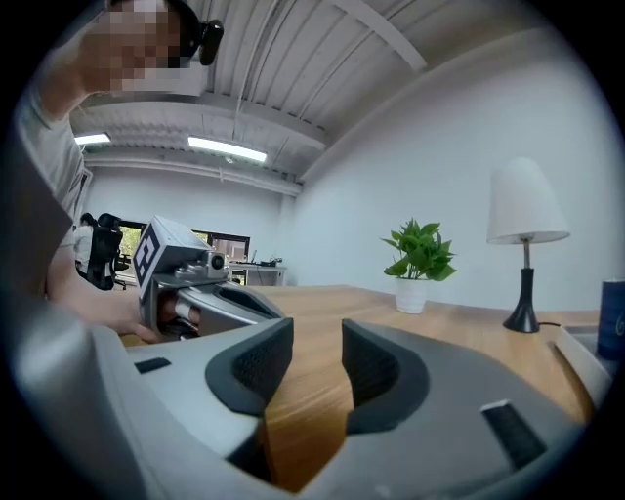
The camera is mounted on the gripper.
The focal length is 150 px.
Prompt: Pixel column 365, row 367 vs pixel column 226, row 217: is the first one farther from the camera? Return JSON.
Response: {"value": false}

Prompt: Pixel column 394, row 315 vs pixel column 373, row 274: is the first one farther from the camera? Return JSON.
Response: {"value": false}

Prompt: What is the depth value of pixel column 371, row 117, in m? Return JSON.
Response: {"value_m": 1.39}

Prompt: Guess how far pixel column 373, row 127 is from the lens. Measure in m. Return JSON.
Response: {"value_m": 1.37}

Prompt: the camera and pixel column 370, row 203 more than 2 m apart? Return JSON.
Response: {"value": false}

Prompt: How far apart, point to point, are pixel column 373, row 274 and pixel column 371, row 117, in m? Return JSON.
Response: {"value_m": 1.86}

